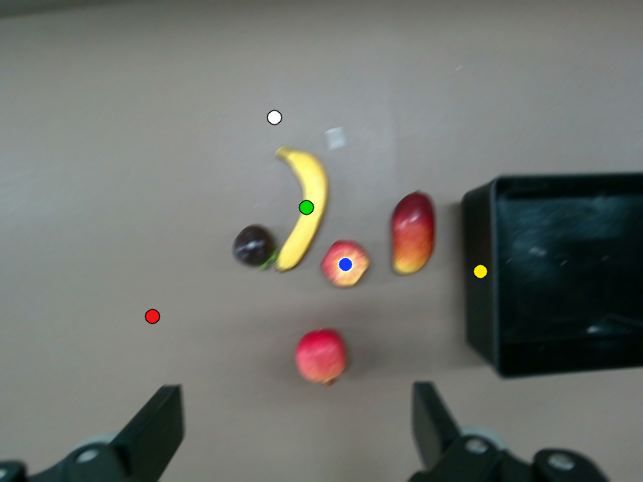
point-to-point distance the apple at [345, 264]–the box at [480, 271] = 185 mm
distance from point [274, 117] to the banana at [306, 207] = 151 mm
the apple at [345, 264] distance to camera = 563 mm
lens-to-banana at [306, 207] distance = 583 mm
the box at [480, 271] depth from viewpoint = 523 mm
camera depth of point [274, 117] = 603 mm
